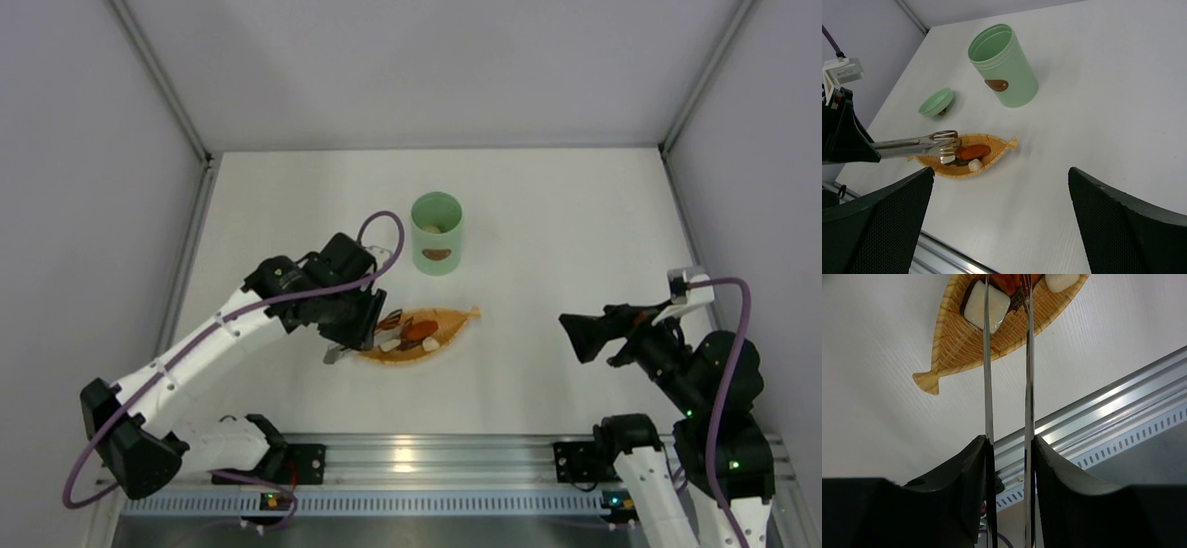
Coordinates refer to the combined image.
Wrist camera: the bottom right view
Is the separation between the tray at column 959, row 348 and the camera under 50 centimeters?
(A) No (B) Yes
B
Could you estimate how far the spot at pixel column 1142, row 459 is from the camera?
(A) 14 centimeters (B) 8 centimeters (C) 41 centimeters (D) 24 centimeters
C
Find the depth of the food at column 1000, row 308.
(A) 43 centimeters (B) 82 centimeters (C) 12 centimeters (D) 23 centimeters
D
How much depth separates the spot at pixel column 946, row 364 from the spot at pixel column 1157, row 438?
(A) 15 centimeters (B) 34 centimeters (C) 52 centimeters (D) 23 centimeters
A
Please determine how far apart the food at column 1000, row 308 and the spot at pixel column 1142, row 459 are.
(A) 37 centimeters (B) 81 centimeters
A
